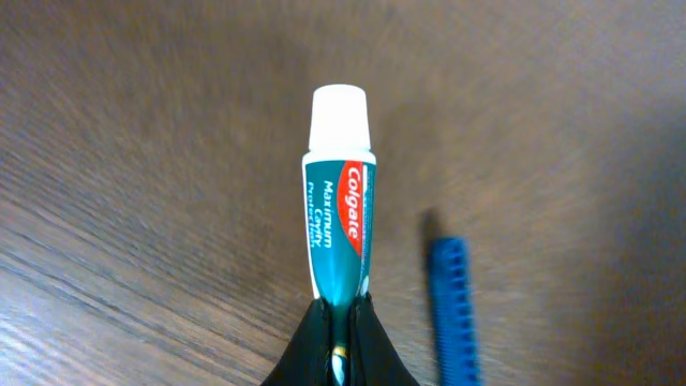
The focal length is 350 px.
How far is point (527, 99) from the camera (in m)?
0.155
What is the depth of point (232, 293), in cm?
12.5
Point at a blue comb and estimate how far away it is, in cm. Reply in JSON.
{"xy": [453, 321], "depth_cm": 12.6}
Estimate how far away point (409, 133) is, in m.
0.145
